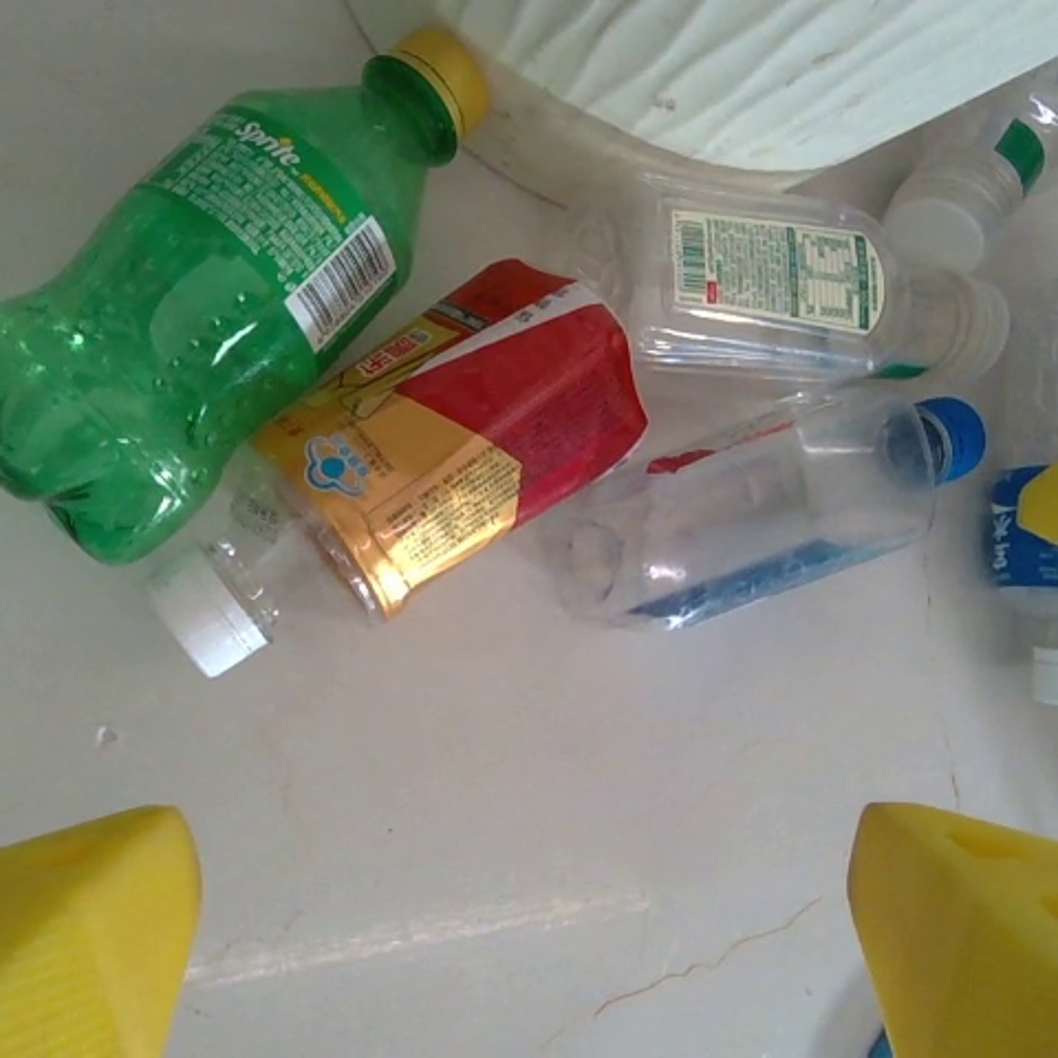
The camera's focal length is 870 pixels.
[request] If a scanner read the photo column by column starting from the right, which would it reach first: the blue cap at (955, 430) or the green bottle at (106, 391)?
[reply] The blue cap.
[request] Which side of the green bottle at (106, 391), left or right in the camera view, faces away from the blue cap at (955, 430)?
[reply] Left.
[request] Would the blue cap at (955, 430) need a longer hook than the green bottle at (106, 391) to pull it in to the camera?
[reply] Yes.
